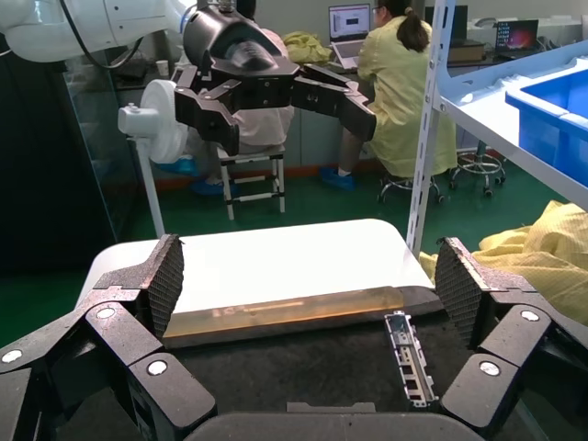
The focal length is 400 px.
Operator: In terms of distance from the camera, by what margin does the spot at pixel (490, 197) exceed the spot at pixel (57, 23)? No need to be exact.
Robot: 211 cm.
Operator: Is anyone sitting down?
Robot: Yes, two people are.
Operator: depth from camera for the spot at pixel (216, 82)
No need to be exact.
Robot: 33 cm.
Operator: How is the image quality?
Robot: Fairly clear, slightly soft in the background.
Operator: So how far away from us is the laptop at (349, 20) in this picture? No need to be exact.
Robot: 252 cm.
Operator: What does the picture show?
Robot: A robot gripper's open jaws face a dark surface with a slim metal part and a white board, while another robot arm and two seated people are visible behind.
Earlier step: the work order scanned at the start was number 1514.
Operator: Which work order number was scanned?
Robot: The scanned work order was number 1514.
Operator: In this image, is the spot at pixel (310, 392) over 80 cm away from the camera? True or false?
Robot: False.
